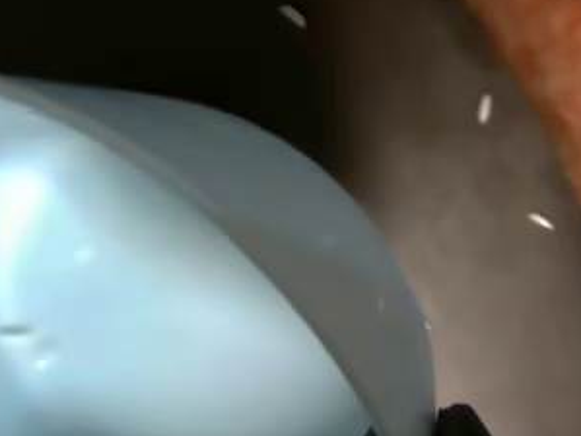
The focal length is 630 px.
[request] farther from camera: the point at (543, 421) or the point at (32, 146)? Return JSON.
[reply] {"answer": "point at (543, 421)"}
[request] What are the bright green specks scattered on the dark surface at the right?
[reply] The specks are white, not green.
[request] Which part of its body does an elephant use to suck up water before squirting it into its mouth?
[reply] An elephant uses its trunk to suck up water.
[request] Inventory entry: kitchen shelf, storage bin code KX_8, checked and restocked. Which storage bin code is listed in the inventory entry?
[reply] KX_8
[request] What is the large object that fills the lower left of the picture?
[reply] It looks like a shiny, pale blue bowl or similar rounded container.
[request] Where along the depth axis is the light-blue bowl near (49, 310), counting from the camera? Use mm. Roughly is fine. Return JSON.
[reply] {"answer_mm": 146}
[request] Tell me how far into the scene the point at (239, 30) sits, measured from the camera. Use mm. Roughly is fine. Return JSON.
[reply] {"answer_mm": 140}
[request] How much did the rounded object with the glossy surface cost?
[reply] The photo can't tell us its price.
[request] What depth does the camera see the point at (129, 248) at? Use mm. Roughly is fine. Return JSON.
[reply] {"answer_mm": 141}
